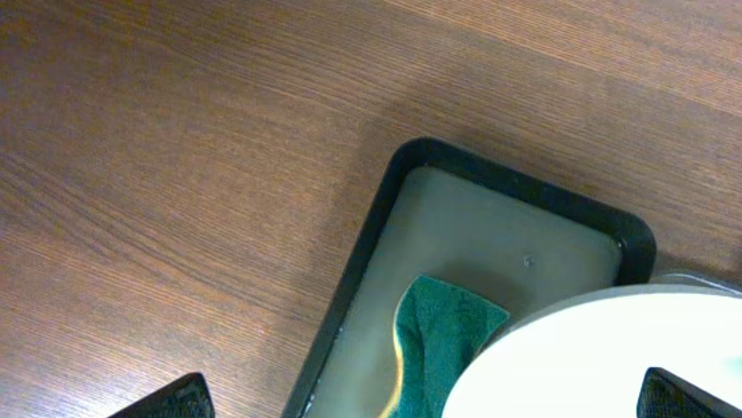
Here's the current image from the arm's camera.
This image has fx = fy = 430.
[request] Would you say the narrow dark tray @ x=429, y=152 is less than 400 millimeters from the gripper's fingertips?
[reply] yes
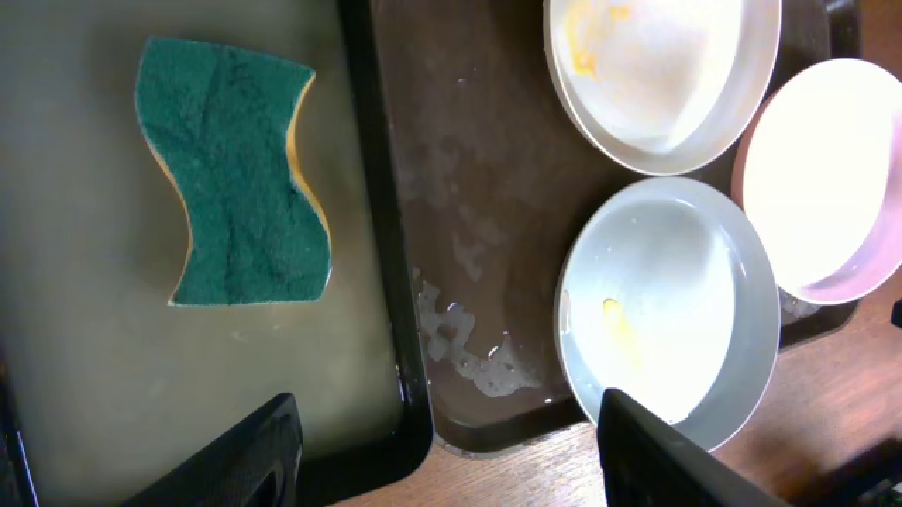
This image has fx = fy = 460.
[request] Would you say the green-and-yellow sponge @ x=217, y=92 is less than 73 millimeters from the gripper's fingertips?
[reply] no
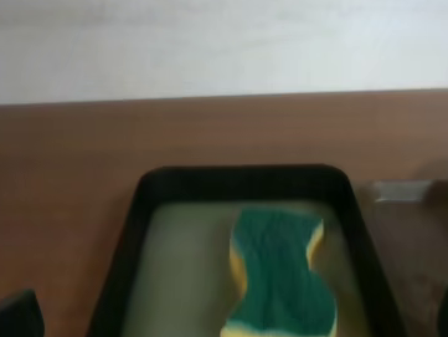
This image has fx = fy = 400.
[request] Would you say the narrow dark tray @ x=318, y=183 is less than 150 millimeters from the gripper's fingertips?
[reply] no
